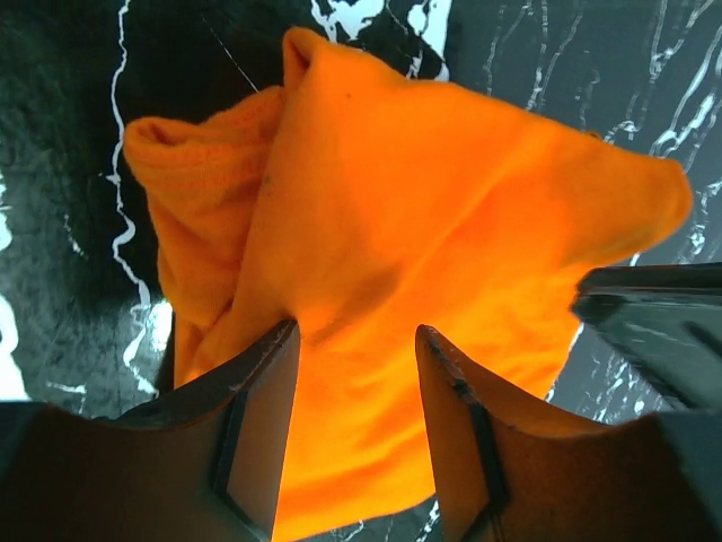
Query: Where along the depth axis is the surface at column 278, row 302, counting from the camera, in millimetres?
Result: roughly 136 millimeters
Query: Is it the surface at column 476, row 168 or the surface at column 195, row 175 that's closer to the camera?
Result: the surface at column 195, row 175
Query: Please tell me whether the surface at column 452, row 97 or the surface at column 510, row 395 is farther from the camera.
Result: the surface at column 452, row 97
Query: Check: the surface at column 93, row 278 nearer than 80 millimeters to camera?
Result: nope
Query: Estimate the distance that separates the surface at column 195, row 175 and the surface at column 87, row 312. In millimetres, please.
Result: roughly 56 millimeters
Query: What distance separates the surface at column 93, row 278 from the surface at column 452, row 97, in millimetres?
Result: roughly 122 millimeters
